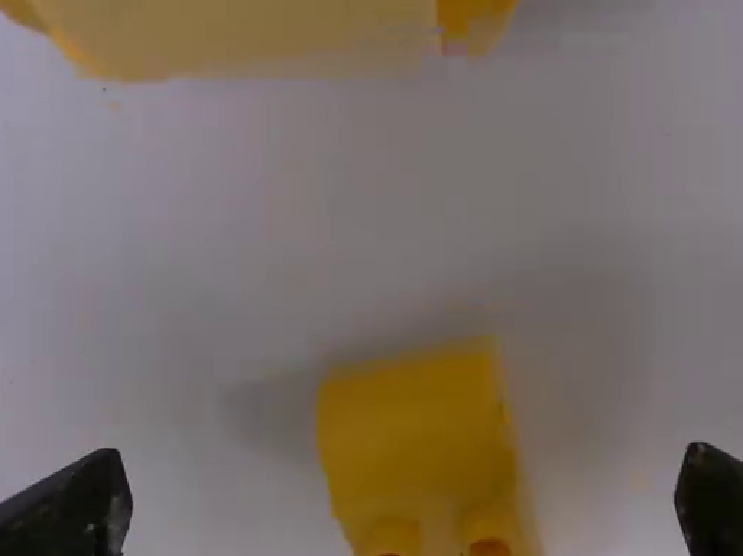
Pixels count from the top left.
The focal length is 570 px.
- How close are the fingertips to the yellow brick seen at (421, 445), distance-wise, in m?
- Approximately 0.011 m.
